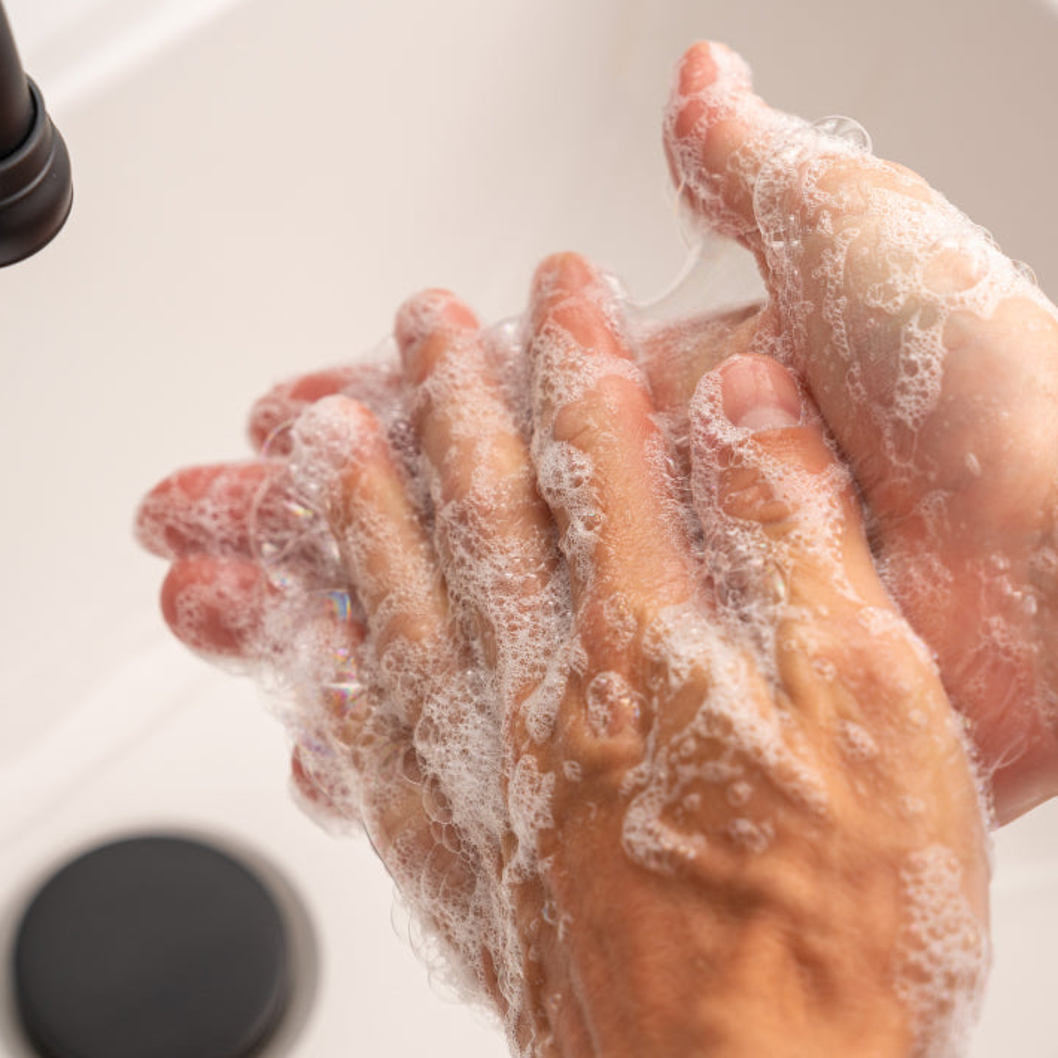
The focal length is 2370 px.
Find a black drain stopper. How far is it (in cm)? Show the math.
Pixel: (149, 967)
Edges: (18, 1006), (283, 932)
Apparent span = √((283 - 18)² + (1006 - 932)²) = 275 px
Physical span ≈ 6.4 cm
Depth = focal length · physical span / apparent span = 2370 · 6.4 / 275 = 55.2 cm
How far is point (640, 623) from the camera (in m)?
0.43
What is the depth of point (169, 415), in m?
0.60
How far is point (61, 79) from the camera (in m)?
0.52
